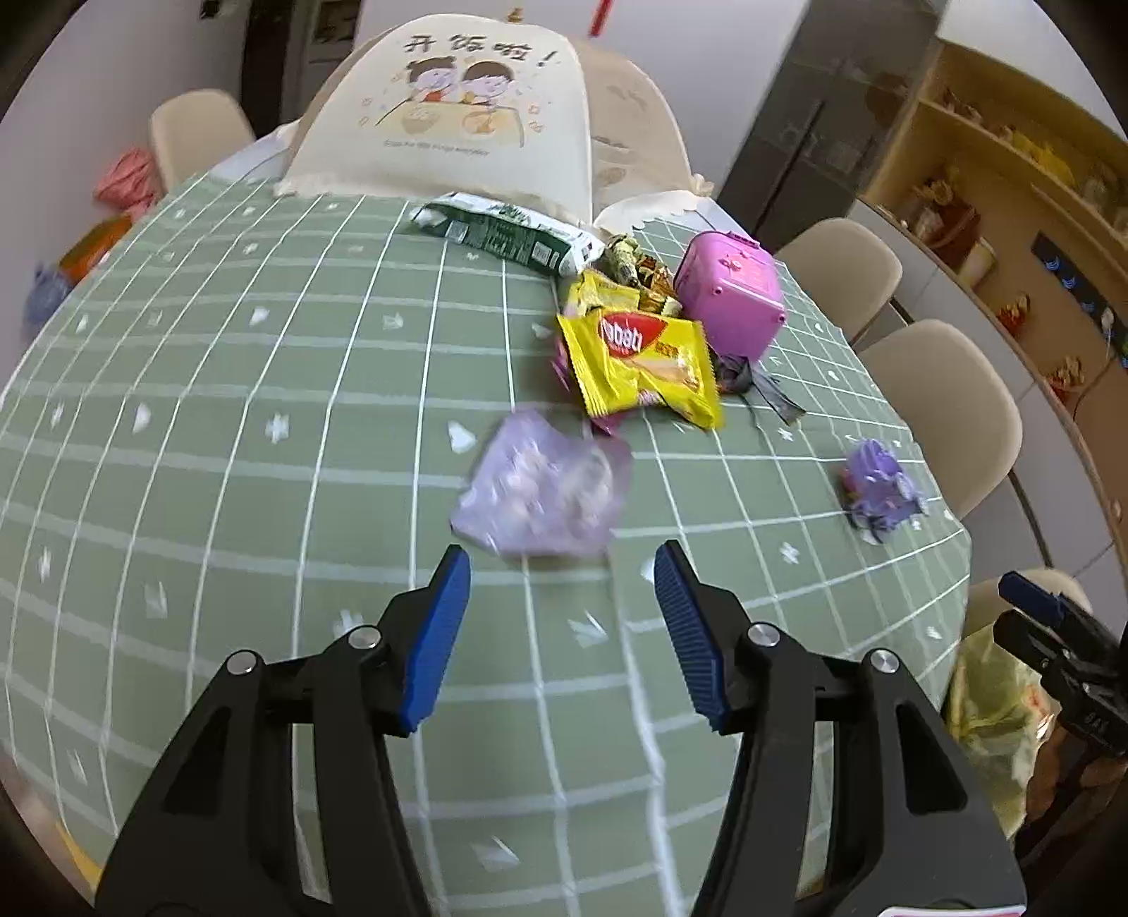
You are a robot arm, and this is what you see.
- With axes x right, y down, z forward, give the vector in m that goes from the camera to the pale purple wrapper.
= [-0.008, 0.019, 0.213]
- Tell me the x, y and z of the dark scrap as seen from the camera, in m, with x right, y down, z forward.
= [0.146, -0.051, 0.300]
